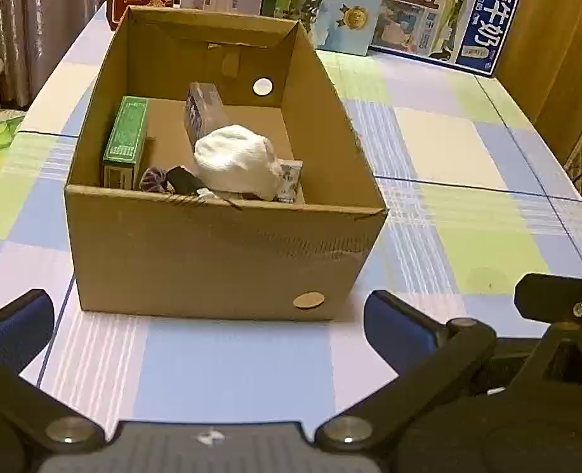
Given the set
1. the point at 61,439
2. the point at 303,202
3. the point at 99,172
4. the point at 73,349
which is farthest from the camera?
the point at 303,202

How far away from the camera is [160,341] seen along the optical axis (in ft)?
1.164

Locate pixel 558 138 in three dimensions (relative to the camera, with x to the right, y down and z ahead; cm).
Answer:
(76.9, -24.5, 116.8)

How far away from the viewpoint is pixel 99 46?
0.656 metres

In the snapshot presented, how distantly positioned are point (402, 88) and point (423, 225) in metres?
0.327

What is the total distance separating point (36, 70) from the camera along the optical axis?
1.604 metres

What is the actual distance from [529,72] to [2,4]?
5.727 ft

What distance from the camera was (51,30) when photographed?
1510mm

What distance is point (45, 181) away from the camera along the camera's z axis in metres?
0.442

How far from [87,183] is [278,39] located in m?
0.317

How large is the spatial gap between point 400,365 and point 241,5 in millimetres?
726

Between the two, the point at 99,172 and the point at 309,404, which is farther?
the point at 99,172

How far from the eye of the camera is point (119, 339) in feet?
1.139

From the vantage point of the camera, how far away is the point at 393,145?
2.060ft

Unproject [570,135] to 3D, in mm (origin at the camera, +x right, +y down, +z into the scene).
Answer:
(810, -253, 1163)

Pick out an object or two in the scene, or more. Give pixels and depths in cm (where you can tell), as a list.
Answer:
- checked tablecloth (445, 170): 61.4 cm
- green carton (125, 132): 43.1 cm
- white crumpled cloth (238, 160): 41.0 cm
- clear packet (204, 110)
- open cardboard box (223, 253): 32.0 cm
- blue milk carton (445, 5): 77.2 cm

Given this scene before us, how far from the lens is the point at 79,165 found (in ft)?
0.999

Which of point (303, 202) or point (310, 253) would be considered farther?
point (303, 202)
